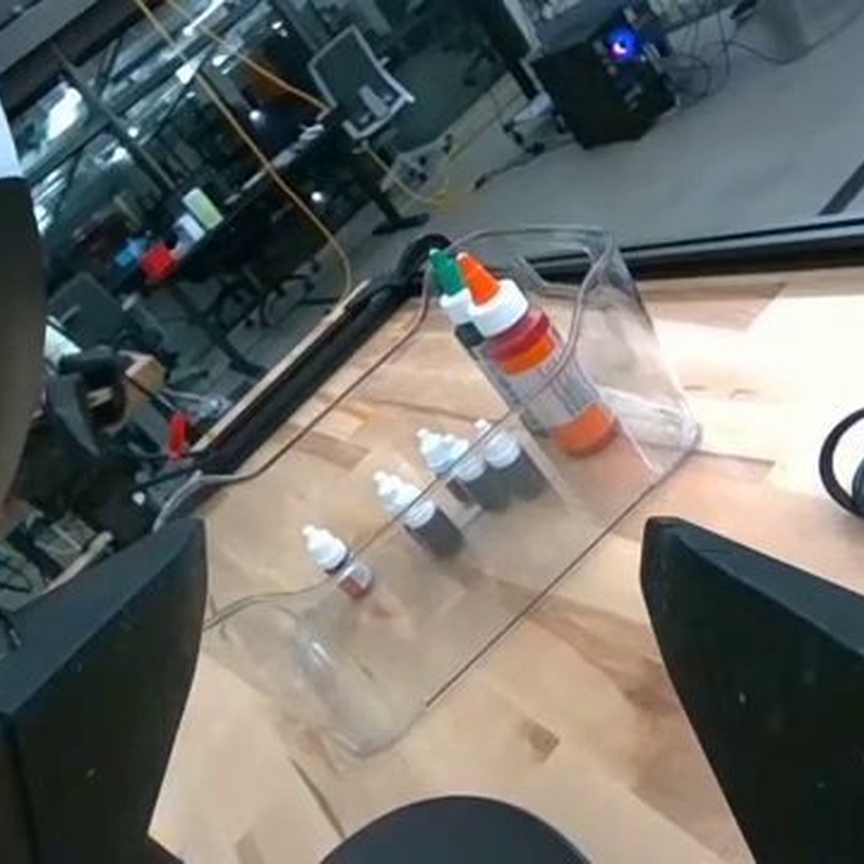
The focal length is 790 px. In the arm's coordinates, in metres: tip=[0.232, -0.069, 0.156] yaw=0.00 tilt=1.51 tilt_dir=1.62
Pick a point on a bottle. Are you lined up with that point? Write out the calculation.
Bottle: pixel (524, 346)
Where the gripper would land if lowered straight down: below the picture
Offset right in the picture ≈ 0.009 m
Offset up in the picture ≈ 0.270 m
Picture right, in the arm's axes = (cos(yaw), sin(yaw)) = (cos(0.00), sin(0.00)) = (1.000, 0.000)
Picture up, in the arm's axes = (-sin(yaw), cos(yaw)) = (0.000, 1.000)
Move = offset right · picture right + offset up · picture up = 0.009 · (1.000, 0.000) + 0.270 · (0.000, 1.000) = (0.009, 0.270) m
Target = tip + move = (0.232, -0.069) + (0.009, 0.270) = (0.241, 0.201) m
Length of the move = √(0.009² + 0.270²) = 0.270 m
Lined up (within 0.02 m)? 0.270 ≥ 0.02, so no
